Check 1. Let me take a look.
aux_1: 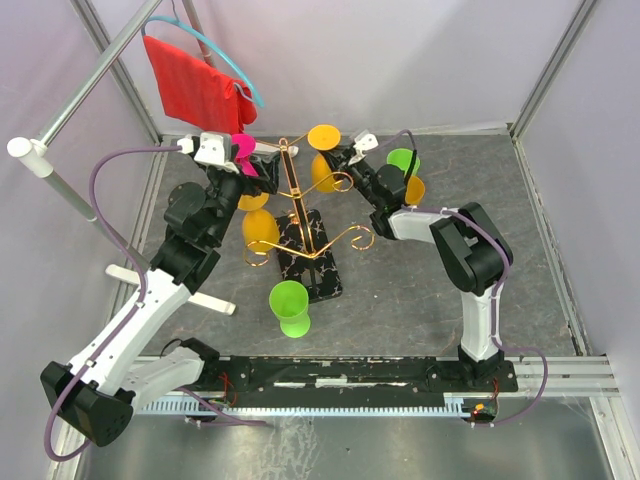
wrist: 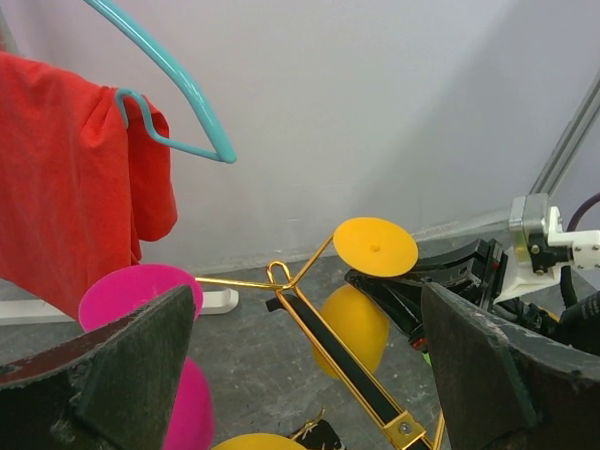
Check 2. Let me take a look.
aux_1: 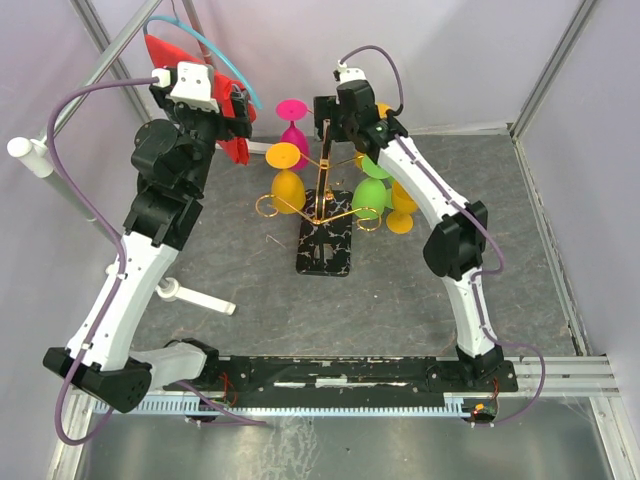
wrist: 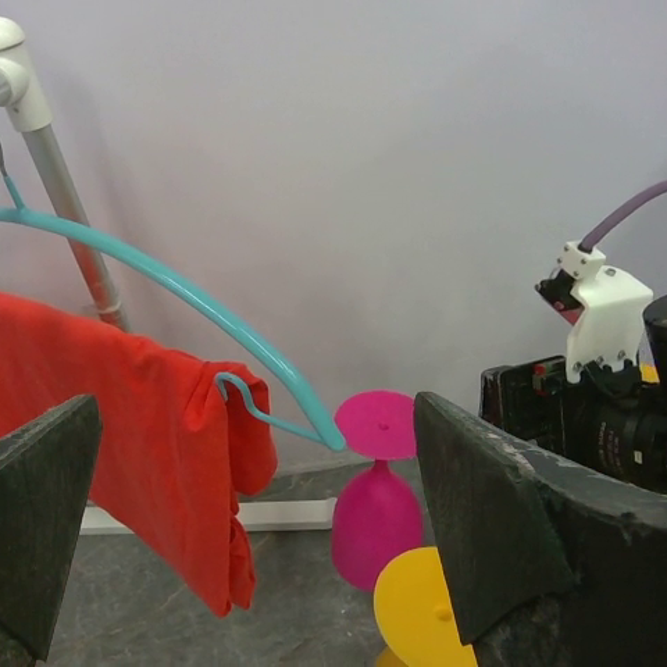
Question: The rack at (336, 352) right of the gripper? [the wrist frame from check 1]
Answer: yes

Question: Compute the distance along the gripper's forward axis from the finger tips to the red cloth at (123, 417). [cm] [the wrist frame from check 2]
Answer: 11 cm

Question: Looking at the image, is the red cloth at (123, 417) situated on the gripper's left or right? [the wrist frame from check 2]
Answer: left

